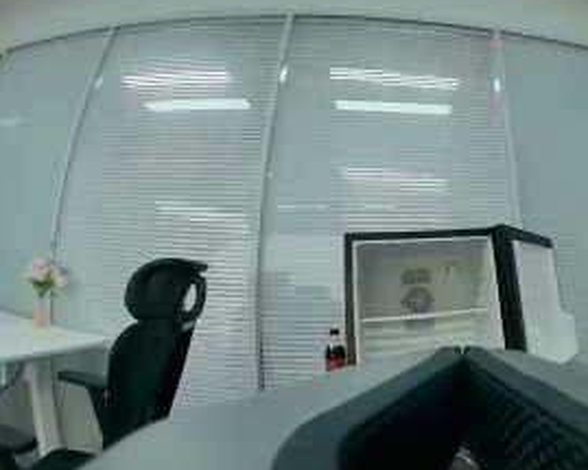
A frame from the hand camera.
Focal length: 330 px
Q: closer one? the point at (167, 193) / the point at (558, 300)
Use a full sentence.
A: Checking the point at (167, 193) against the point at (558, 300), the one with less depth is the point at (558, 300).
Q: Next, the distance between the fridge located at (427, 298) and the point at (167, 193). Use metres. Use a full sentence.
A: In the real scene, the fridge located at (427, 298) and the point at (167, 193) are separated by 1.26 m, point to point.
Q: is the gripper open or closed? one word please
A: closed
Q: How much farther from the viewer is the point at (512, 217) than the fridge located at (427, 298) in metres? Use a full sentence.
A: The distance from the camera to the point at (512, 217) exceeds that to the fridge located at (427, 298) by 0.23 m.
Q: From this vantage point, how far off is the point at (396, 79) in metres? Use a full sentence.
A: Seen from the camera, the point at (396, 79) lies at a depth of 1.47 m.
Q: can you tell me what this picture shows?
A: an office area with a black chair, a white desk with flowers on it, a small open fridge with a bottle of dark drink beside it, and glass panels with blinds behind, seen past a dark gripper.
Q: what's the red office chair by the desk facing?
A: the chair is black, not red
